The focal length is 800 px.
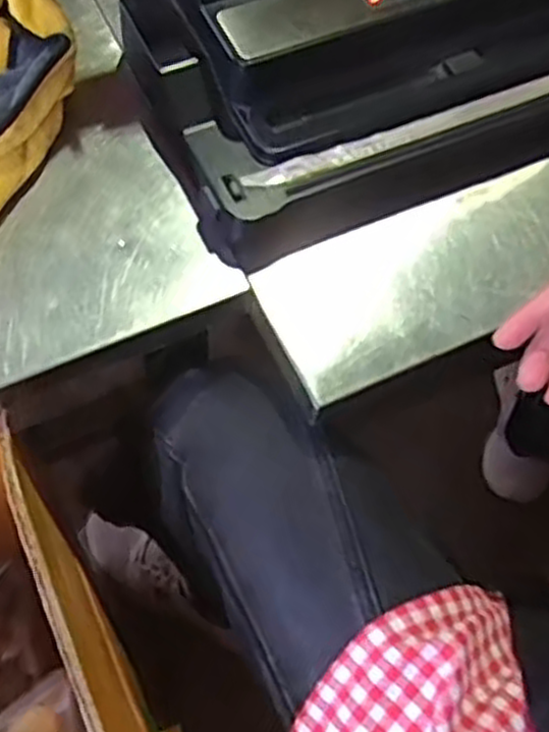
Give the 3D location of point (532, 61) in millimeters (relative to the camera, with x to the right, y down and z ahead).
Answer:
(178, -212, 552)

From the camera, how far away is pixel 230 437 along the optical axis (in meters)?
0.507

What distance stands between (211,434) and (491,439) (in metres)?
0.554

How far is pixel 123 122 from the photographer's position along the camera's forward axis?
555 millimetres

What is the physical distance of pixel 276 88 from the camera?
1.620 feet

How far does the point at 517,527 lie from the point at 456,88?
24.51 inches

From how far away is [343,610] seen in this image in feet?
1.525

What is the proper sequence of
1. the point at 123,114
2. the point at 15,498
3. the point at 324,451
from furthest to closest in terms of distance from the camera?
1. the point at 123,114
2. the point at 324,451
3. the point at 15,498

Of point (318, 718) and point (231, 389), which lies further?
point (231, 389)

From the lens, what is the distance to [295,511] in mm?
483

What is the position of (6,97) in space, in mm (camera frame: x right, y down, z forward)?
(-169, -170, 483)

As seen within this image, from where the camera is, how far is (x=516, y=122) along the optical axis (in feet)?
1.769

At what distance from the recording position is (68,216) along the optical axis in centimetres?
50.8

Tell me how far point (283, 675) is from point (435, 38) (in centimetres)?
40.5

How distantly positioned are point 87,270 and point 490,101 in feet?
0.956

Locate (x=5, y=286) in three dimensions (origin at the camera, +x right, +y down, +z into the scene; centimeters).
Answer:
(-16.6, -4.9, 48.0)

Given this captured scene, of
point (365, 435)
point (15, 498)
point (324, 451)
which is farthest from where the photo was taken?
point (365, 435)

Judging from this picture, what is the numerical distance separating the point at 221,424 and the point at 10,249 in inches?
6.84

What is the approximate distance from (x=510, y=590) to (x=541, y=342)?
620mm

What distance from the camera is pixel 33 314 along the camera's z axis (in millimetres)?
475

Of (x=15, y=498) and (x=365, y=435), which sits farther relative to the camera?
(x=365, y=435)

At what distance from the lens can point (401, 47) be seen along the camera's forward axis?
0.517m
